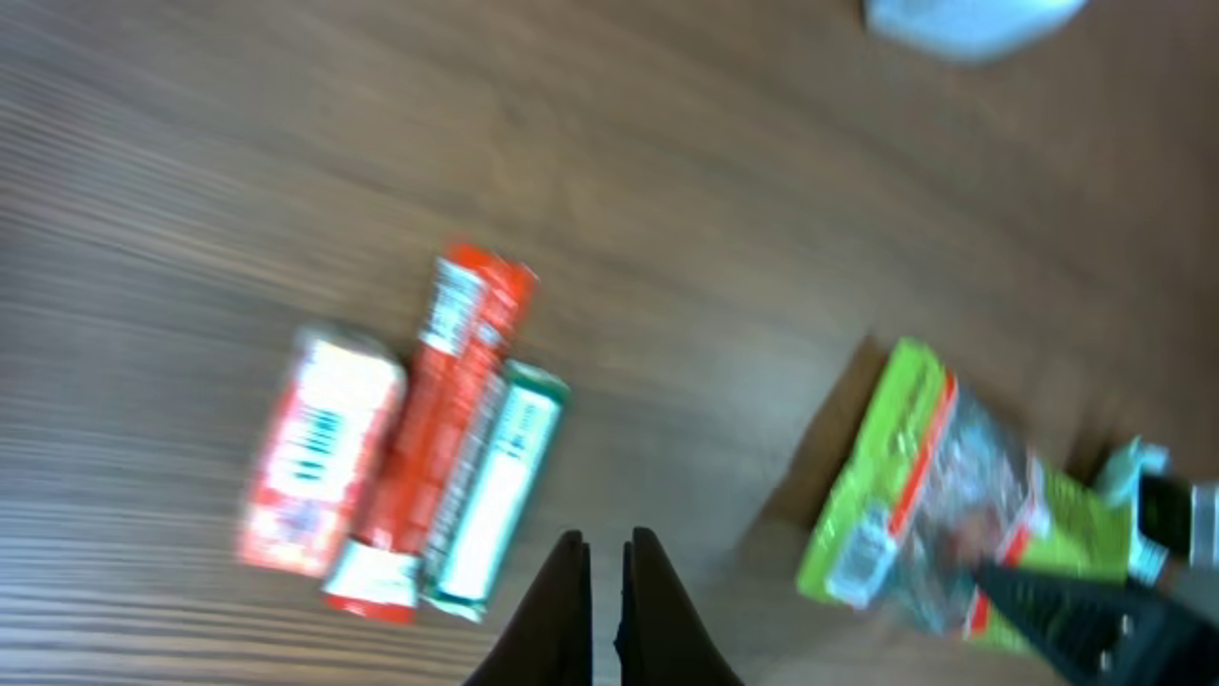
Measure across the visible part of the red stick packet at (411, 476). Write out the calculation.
Actual size ≈ 15.5 cm
Edges: (360, 614), (493, 257)
Size in the image = sqrt((493 - 360)^2 + (614 - 257)^2) = 381 px
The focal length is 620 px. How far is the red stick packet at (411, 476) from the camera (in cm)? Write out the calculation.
Depth = focal length * actual size / size in the image = 620 * 15.5 / 381 = 25.2 cm
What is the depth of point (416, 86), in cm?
23.2
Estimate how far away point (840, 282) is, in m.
0.324
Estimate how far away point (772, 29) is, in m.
0.285
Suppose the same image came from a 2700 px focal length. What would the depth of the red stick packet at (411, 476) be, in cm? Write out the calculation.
Depth = focal length * actual size / size in the image = 2700 * 15.5 / 381 = 109.8 cm
